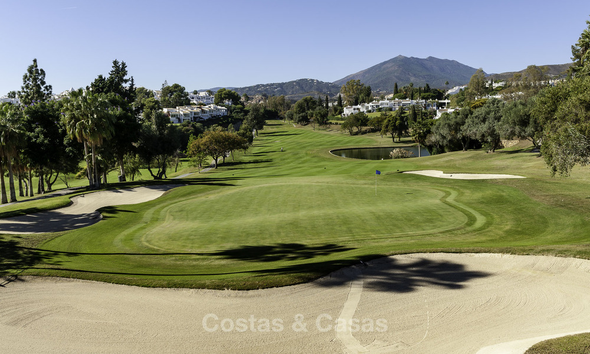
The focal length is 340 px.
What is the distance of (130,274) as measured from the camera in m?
13.3

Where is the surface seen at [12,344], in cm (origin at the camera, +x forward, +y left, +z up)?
(875, 718, -425)

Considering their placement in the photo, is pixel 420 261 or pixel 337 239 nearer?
pixel 420 261

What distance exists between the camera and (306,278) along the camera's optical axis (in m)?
11.9

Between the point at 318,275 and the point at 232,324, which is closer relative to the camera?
the point at 232,324

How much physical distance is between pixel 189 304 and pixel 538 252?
13.1 m

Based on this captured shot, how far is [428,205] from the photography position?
26391mm

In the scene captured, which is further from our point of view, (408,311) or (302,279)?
(302,279)

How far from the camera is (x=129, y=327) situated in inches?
368

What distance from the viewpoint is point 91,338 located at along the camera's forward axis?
8.85m

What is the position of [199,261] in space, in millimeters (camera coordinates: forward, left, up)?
(15930, 4438, -3919)

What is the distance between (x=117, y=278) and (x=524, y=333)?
12982 millimetres

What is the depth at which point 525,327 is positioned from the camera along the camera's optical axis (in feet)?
30.1

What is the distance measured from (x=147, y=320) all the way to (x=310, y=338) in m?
4.63

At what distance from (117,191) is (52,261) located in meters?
25.0

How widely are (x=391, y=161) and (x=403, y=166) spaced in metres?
8.60

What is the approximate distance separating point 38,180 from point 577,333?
95.4m

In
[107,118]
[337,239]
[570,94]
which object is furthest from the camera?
[107,118]

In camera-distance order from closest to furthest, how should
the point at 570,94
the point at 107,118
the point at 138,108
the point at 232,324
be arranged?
the point at 232,324 < the point at 570,94 < the point at 107,118 < the point at 138,108

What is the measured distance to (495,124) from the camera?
57219 millimetres

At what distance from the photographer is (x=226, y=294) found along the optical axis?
36.3 feet

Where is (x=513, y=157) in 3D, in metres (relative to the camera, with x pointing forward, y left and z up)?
(51.69, -32.83, 2.97)

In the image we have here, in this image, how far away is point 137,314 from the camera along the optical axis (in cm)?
998
